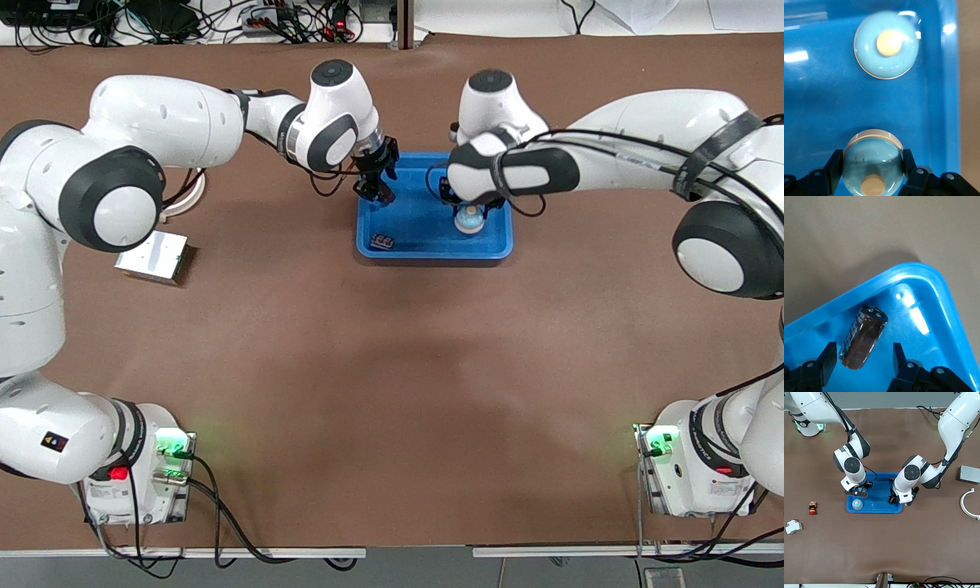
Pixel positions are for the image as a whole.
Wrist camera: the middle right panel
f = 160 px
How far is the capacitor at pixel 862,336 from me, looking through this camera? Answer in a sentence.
The capacitor at pixel 862,336 appears at a camera distance of 140 millimeters.
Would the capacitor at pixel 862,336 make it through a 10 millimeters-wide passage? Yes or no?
no
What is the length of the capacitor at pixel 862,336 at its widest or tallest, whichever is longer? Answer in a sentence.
Taking its longest dimension, the capacitor at pixel 862,336 measures about 64 millimeters.
